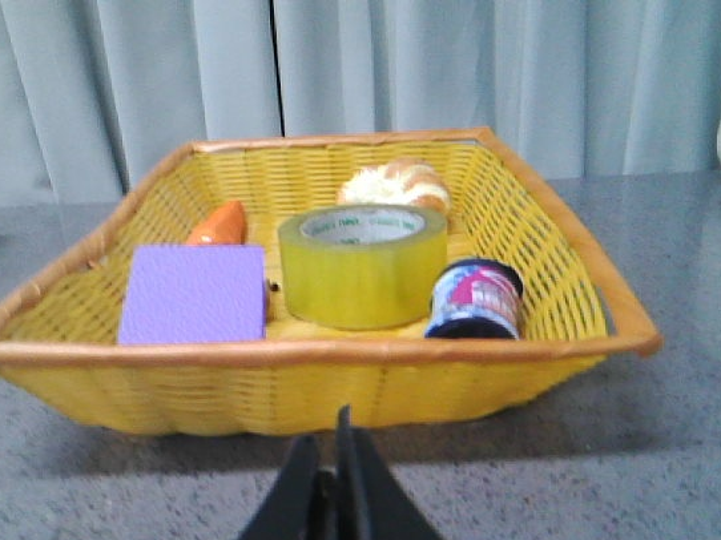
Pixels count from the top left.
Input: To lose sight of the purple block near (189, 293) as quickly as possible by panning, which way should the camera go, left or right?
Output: right
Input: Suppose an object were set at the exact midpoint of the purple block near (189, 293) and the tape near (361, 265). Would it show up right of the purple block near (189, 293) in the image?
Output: yes
